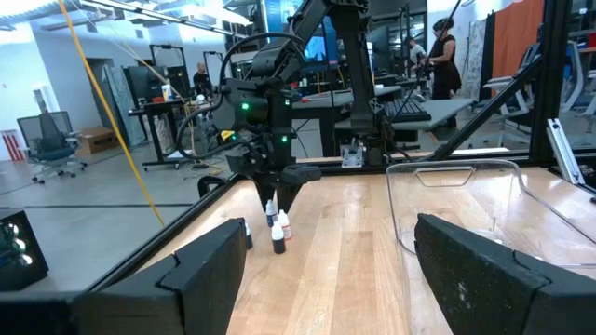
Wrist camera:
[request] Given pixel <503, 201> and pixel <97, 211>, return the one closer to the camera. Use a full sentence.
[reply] In this photo, of pixel <503, 201> and pixel <97, 211>, the one closer to the camera is pixel <503, 201>.
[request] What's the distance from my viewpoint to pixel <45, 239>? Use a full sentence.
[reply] Measured from the camera, pixel <45, 239> is 2.42 metres away.
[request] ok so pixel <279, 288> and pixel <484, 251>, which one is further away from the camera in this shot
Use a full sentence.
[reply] Between pixel <279, 288> and pixel <484, 251>, the one lying at greater depth is pixel <279, 288>.
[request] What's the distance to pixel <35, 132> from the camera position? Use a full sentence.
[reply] Pixel <35, 132> has a depth from the camera of 3.99 metres.
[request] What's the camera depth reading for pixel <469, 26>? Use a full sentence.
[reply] Seen from the camera, pixel <469, 26> lies at a depth of 3.97 metres.
